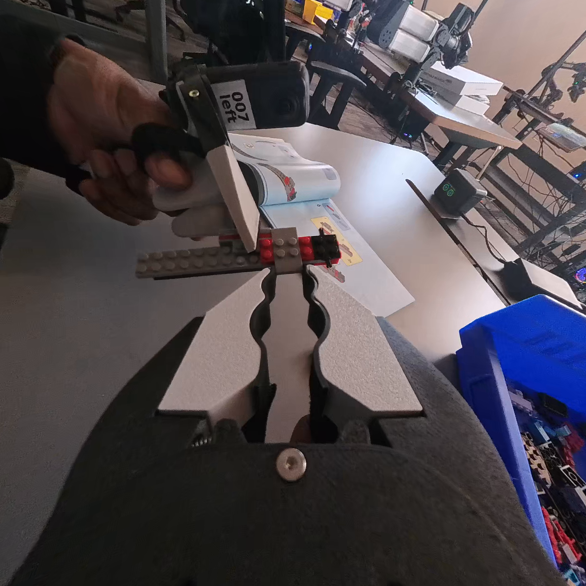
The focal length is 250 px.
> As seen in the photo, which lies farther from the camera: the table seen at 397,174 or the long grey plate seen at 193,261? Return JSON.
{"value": "table"}
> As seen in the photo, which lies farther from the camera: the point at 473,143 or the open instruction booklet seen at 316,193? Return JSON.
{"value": "point at 473,143"}
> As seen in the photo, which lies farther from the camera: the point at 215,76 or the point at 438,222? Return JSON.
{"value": "point at 438,222"}
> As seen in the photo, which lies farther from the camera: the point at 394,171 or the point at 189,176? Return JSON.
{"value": "point at 394,171"}
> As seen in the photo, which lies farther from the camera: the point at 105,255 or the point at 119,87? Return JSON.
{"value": "point at 105,255"}
